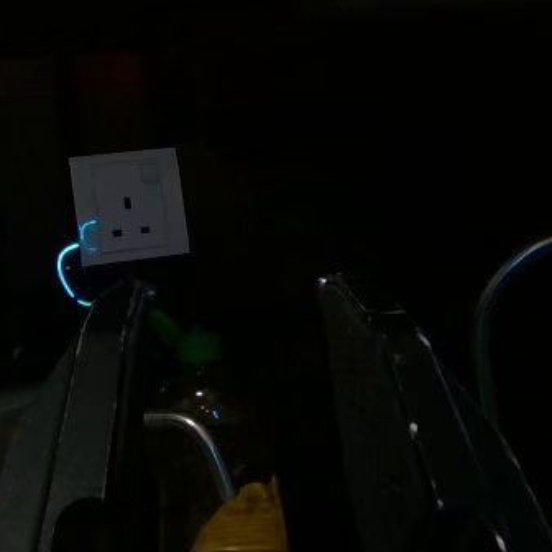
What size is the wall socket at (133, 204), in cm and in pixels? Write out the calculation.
Actual size ~ 8.3 cm
Endpoints: (75, 212), (181, 199)
Apparent size = sqrt((181 - 75)**2 + (212 - 199)**2) = 107 px
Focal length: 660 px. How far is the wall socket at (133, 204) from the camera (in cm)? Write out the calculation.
Distance = focal length * actual size / apparent size = 660 * 8.3 / 107 = 51.2 cm
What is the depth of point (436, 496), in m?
0.065
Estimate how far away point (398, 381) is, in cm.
7.7
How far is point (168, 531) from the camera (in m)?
0.429
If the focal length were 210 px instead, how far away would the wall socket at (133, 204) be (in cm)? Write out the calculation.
Distance = focal length * actual size / apparent size = 210 * 8.3 / 107 = 16.3 cm
